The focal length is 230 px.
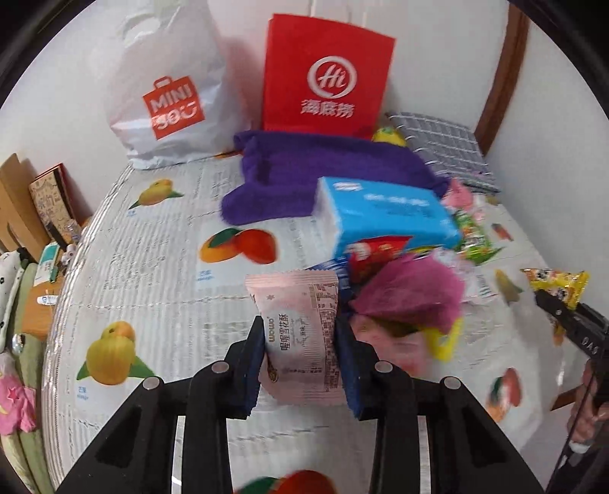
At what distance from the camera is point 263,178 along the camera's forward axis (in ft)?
0.980

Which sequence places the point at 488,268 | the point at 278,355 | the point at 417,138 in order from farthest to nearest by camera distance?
the point at 417,138 → the point at 488,268 → the point at 278,355

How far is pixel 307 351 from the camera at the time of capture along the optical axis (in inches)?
4.24

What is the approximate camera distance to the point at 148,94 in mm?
231

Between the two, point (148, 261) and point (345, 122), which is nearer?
point (148, 261)

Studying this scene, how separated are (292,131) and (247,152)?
0.139 m

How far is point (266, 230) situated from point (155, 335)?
0.161 m

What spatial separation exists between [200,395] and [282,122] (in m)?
0.432

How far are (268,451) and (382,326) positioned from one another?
0.134 metres

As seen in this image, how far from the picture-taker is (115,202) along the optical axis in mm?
269

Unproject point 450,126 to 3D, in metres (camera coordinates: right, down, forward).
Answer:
(0.423, -0.388, 0.474)

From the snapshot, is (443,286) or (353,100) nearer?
(443,286)

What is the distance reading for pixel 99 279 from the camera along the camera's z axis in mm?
188

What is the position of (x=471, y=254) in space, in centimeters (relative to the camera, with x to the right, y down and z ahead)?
(18.7, -1.1, 20.6)

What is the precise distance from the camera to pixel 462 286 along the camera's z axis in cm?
16.5

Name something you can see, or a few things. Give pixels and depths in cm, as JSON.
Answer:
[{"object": "pale pink packet", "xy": [301, 334], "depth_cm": 10.9}, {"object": "blue tissue pack", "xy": [385, 213], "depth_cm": 20.9}]

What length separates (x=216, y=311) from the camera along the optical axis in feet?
0.622

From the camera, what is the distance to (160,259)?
0.216 metres
